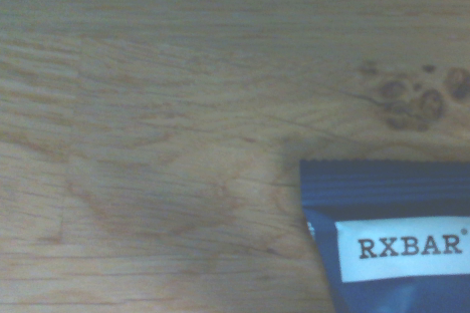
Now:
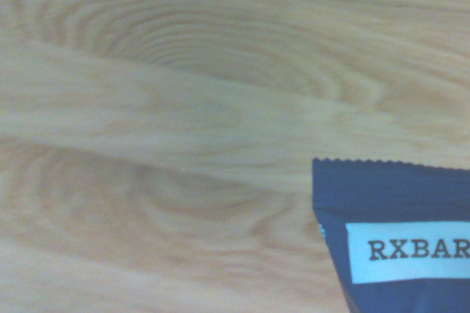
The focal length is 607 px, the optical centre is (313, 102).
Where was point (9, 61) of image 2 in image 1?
out of view
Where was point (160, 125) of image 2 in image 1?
out of view
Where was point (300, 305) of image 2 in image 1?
out of view
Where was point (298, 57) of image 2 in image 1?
out of view
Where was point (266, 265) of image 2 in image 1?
out of view
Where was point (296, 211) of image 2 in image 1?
out of view
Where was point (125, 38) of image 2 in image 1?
out of view
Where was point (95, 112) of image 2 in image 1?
out of view
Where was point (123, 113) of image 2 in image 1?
out of view
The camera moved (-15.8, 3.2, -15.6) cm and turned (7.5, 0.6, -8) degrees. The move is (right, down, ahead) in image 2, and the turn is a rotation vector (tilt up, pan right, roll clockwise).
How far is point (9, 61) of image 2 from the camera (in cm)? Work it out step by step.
In image 1: out of view, so can't triangulate
Depth by eye ≈ 29.8 cm
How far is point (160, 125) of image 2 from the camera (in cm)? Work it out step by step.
In image 1: out of view, so can't triangulate
Depth by eye ≈ 29.5 cm
